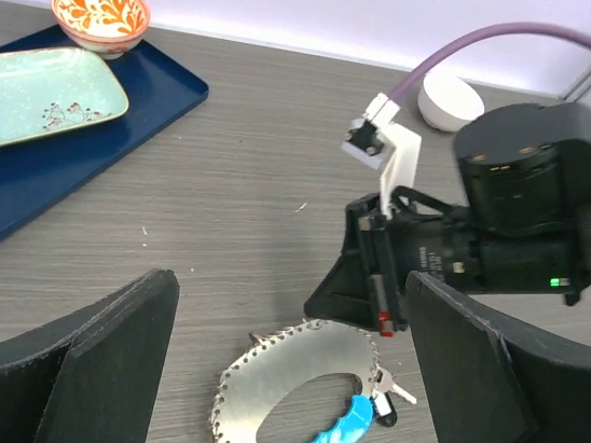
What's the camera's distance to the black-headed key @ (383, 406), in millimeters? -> approx. 403 mm
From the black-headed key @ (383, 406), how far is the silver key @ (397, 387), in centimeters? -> approx. 3 cm
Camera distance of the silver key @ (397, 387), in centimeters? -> approx. 42 cm
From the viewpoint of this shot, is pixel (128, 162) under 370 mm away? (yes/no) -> no
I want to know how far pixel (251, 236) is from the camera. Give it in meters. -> approx. 0.48 m
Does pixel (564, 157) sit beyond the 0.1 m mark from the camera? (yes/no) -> yes
